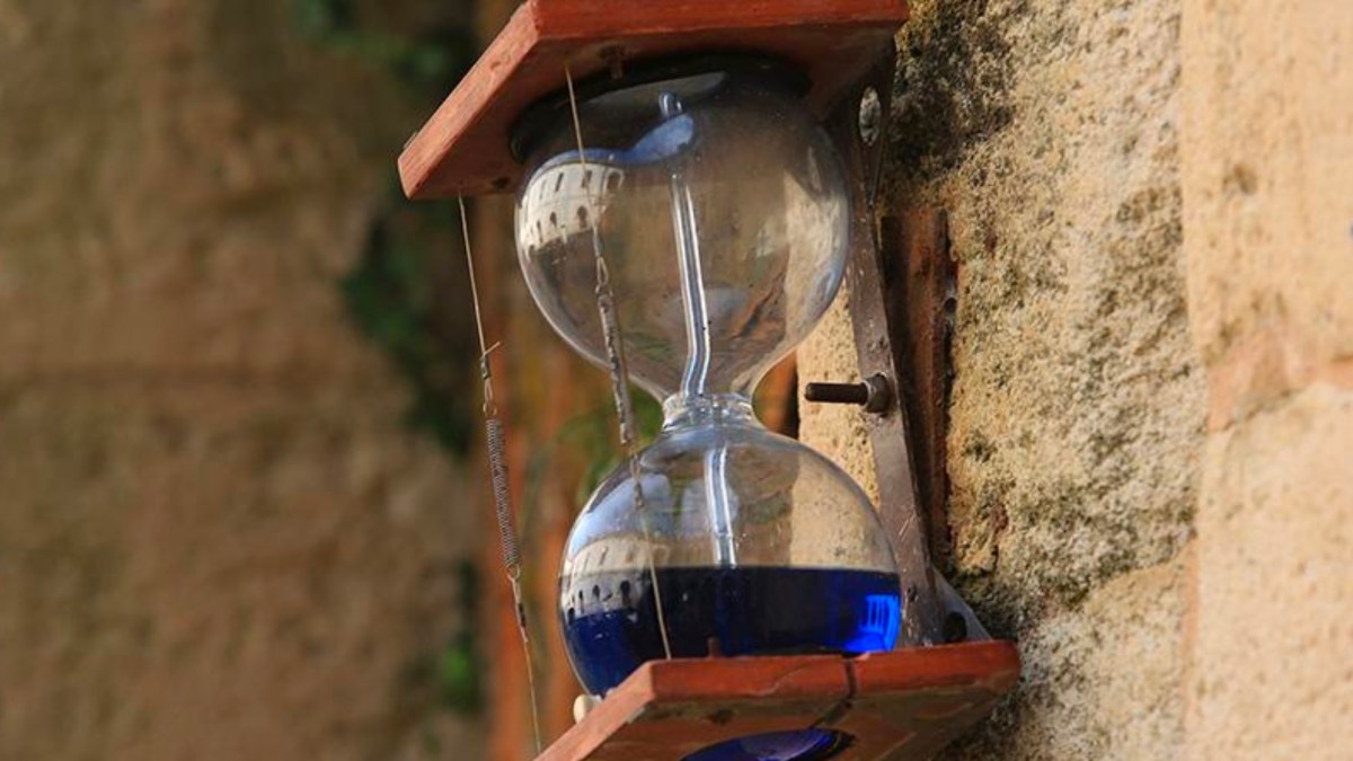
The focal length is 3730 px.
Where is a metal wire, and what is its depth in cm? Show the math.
Position in the image: (617, 369)
Endpoints: (564, 64), (670, 657)
Size in pixels = √((670 - 564)² + (657 - 64)²) = 602 px
Actual size ≈ 31.6 cm
Depth = focal length · actual size / size in pixels = 3730 · 31.6 / 602 = 195.8 cm
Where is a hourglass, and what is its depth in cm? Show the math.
Position in the image: (699, 347)
Endpoints: (668, 71), (737, 651)
Size in pixels = √((737 - 668)² + (651 - 71)²) = 584 px
Actual size ≈ 30.9 cm
Depth = focal length · actual size / size in pixels = 3730 · 30.9 / 584 = 197.4 cm
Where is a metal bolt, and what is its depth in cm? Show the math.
Position in the image: (854, 392)
Endpoints: (804, 392), (892, 395)
Size in pixels = √((892 - 804)² + (395 - 392)²) = 88 px
Actual size ≈ 4.9 cm
Depth = focal length · actual size / size in pixels = 3730 · 4.9 / 88 = 207.7 cm
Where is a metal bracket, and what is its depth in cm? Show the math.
Position in the image: (894, 357)
Endpoints: (866, 78), (927, 642)
Size in pixels = √((927 - 866)² + (642 - 78)²) = 567 px
Actual size ≈ 31.7 cm
Depth = focal length · actual size / size in pixels = 3730 · 31.7 / 567 = 208.5 cm
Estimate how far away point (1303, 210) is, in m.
1.724
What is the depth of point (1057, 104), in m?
1.960
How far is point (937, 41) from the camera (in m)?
2.079
